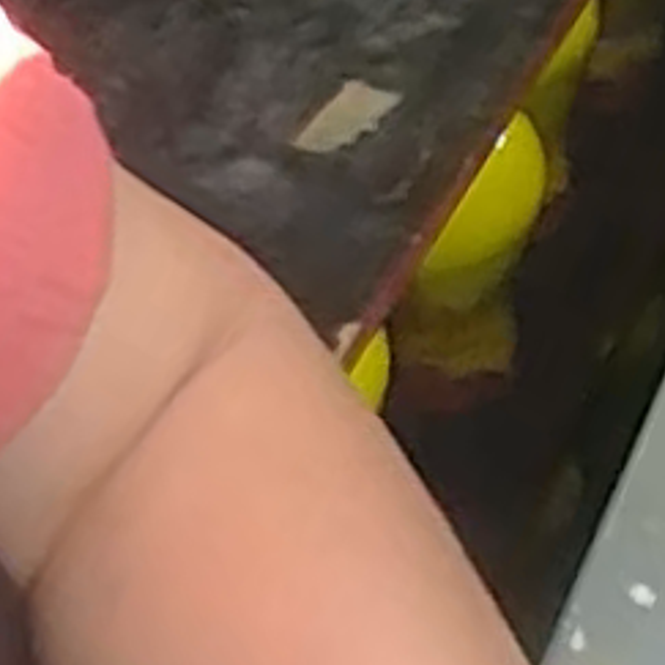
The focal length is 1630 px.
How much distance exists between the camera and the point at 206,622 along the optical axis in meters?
0.309

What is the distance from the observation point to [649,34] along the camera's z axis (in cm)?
90.9

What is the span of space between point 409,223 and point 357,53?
108 mm

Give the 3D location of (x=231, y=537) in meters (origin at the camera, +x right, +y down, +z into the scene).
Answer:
(-0.019, 0.038, 0.312)

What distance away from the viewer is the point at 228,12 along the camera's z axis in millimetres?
713

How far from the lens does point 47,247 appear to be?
303 mm

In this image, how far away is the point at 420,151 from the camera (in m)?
0.640

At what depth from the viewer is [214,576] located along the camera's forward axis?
0.310 metres

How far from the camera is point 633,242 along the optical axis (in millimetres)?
899

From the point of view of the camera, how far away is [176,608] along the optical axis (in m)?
0.315

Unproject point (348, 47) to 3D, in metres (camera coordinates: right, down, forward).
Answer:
(0.007, -0.120, 0.681)

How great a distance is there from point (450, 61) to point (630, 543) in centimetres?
30.0

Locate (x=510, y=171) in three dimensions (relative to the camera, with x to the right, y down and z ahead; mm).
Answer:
(82, -74, 743)

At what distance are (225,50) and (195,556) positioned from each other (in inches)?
16.42

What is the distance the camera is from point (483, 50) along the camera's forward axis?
0.676 m
